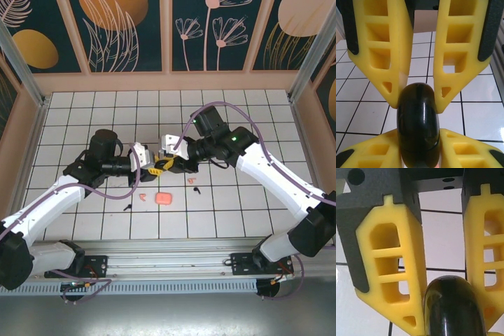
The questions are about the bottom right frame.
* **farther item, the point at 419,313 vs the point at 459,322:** The point at 419,313.
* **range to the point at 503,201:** 3.5 inches.
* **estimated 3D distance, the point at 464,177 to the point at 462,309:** 2.0 inches.
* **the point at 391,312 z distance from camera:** 4.2 inches.
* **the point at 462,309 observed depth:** 3.3 inches.
